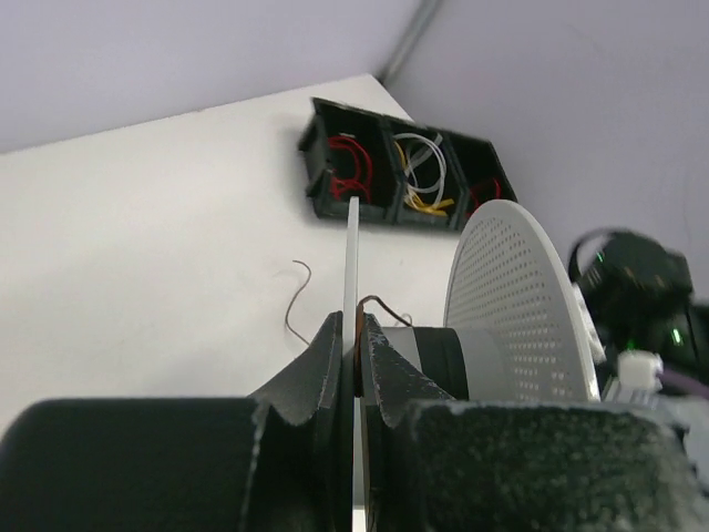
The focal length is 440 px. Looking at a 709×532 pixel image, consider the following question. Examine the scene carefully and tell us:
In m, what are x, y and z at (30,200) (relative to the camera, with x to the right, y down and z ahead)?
(-0.350, -0.078, 0.461)

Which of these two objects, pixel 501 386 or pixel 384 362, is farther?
pixel 501 386

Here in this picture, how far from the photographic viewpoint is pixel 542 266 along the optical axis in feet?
0.460

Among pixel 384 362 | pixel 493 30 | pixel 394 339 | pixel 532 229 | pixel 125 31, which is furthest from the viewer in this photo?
pixel 493 30

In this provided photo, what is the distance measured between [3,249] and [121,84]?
0.736 feet

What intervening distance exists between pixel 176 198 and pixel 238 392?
0.833 ft

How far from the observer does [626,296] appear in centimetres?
32.5

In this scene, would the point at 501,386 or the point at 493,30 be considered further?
the point at 493,30

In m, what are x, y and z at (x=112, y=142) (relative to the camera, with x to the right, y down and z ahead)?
(-0.305, -0.163, 0.538)

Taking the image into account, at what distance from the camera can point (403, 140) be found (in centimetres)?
70.3

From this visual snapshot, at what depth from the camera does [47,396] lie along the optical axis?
38.5 centimetres

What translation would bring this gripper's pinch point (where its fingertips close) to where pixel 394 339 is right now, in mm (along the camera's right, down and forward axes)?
(17, 10, 31)

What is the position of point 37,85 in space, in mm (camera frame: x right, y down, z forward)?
(-326, -190, 438)

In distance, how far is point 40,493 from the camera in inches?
1.17

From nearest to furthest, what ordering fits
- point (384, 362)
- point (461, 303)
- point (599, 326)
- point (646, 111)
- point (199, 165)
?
point (384, 362) → point (461, 303) → point (599, 326) → point (199, 165) → point (646, 111)

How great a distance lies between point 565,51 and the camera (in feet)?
2.263

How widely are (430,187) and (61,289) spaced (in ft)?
1.726

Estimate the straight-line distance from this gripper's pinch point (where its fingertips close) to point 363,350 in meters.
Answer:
0.042

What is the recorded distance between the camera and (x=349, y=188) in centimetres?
67.4

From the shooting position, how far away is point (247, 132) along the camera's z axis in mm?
647

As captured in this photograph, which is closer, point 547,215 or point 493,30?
point 493,30

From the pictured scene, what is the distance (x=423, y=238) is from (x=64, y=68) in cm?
51.0

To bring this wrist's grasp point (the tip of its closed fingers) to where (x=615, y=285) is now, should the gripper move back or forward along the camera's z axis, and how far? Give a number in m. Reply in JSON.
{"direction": "forward", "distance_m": 0.175}

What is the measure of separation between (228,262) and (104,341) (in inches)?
6.35

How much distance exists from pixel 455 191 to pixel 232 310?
15.66 inches

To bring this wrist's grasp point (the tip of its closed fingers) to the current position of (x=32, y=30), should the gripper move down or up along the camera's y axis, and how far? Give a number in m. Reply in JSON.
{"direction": "up", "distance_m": 0.239}

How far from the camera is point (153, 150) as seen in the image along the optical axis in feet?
1.836
